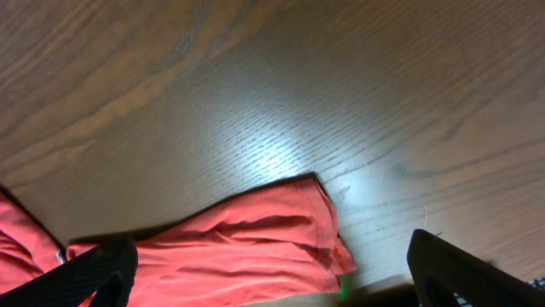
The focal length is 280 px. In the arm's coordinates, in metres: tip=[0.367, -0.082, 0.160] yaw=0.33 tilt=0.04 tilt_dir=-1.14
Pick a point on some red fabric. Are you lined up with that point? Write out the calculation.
Red fabric: at (258, 251)
Where the gripper would land: (270, 104)
Error right in the picture ≈ -0.014 m
Error up in the picture ≈ -0.181 m
Picture right, in the arm's axes = (cos(yaw), sin(yaw)) = (cos(0.33), sin(0.33)) = (0.946, 0.324)
Picture up, in the arm's axes = (-sin(yaw), cos(yaw)) = (-0.324, 0.946)
Move = error right * picture right + error up * picture up = -0.014 * (0.946, 0.324) + (-0.181) * (-0.324, 0.946) = (0.045, -0.176) m
Goal = tip + move = (0.367, -0.082) + (0.045, -0.176) = (0.412, -0.258) m
Length of the move = sqrt(0.045^2 + (-0.176)^2) = 0.182 m
Lined up (within 0.02 m)? 0.182 >= 0.02, so no
